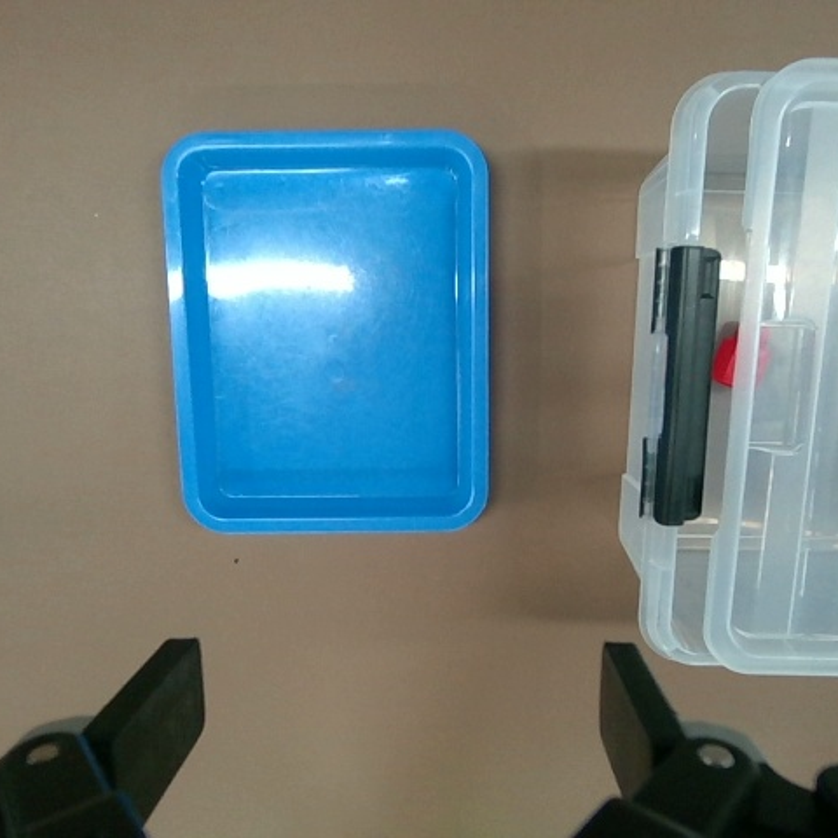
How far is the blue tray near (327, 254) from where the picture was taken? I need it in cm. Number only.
57.7
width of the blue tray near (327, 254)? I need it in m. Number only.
0.262
